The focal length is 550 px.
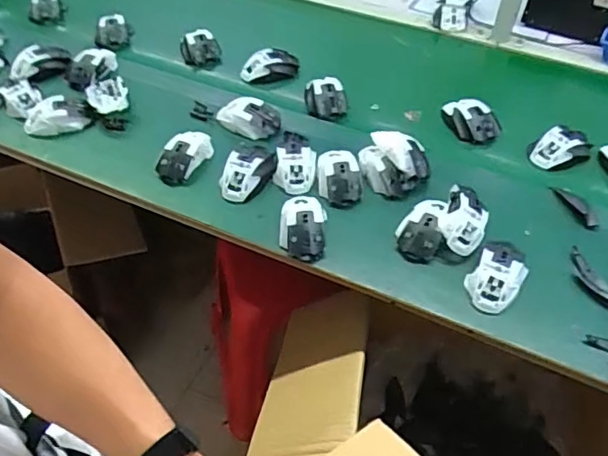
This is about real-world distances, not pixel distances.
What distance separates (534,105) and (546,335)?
2.539ft

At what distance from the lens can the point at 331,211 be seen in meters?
0.848

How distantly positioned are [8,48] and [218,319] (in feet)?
2.565

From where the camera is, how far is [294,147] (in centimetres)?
89.6

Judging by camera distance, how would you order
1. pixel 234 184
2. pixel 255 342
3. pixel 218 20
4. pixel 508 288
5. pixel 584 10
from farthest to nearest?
pixel 218 20
pixel 584 10
pixel 255 342
pixel 234 184
pixel 508 288

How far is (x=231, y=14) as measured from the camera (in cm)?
140.3

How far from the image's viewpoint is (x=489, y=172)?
0.946m

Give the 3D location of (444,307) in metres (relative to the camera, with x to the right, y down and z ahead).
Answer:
(0.191, 0.108, 0.742)

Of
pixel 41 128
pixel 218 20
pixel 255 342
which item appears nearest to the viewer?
pixel 41 128

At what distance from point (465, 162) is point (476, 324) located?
13.45 inches

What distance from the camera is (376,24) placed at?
1255 millimetres

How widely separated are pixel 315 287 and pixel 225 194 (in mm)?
243

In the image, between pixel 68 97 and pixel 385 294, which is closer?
pixel 385 294

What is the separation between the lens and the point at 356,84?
1.501 m

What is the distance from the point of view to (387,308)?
3.086 feet

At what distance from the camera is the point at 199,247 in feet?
5.945

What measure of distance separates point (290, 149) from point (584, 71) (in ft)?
2.322

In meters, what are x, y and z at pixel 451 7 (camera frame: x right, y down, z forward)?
(0.332, -0.495, 1.226)

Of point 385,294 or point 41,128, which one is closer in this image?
point 385,294

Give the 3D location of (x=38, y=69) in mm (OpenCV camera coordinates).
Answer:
(-501, -299, 1030)

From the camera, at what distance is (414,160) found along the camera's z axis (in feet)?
2.803

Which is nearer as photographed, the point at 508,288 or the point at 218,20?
the point at 508,288

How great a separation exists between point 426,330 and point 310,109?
0.451m
